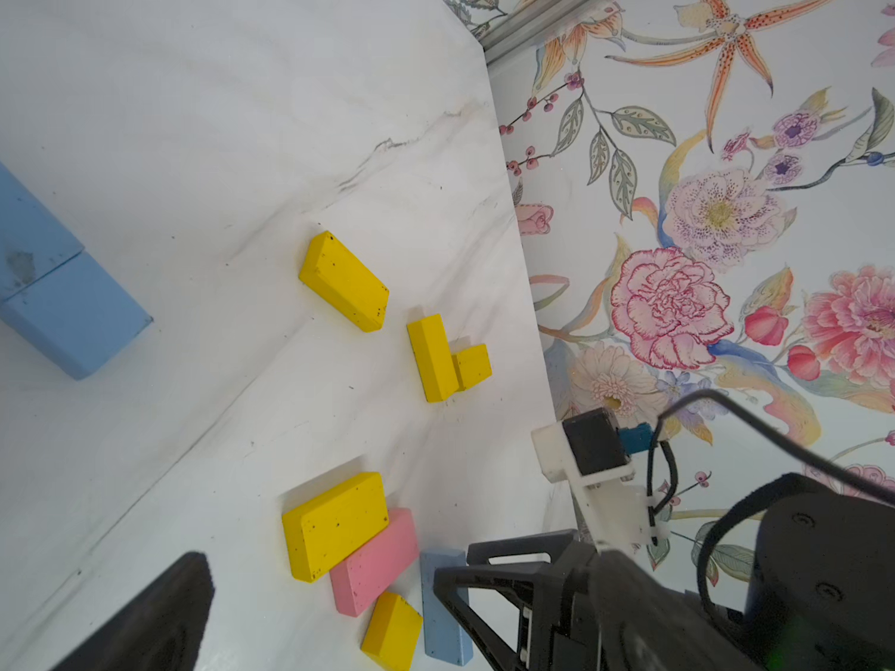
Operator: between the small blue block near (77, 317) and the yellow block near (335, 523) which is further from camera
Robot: the yellow block
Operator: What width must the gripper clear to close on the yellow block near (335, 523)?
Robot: 1.3 in
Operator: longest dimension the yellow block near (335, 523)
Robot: 2.4 in
